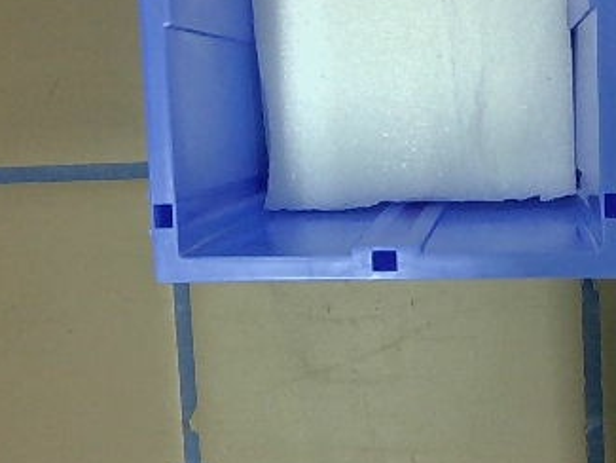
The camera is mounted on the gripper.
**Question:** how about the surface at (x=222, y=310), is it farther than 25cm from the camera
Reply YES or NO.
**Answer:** YES

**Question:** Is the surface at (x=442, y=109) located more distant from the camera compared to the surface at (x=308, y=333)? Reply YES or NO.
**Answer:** NO

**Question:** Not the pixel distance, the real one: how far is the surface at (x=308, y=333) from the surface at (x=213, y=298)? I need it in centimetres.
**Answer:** 6.0cm

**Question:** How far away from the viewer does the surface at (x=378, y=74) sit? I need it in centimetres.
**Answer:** 45.7cm

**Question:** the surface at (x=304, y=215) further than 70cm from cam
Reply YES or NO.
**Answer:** NO

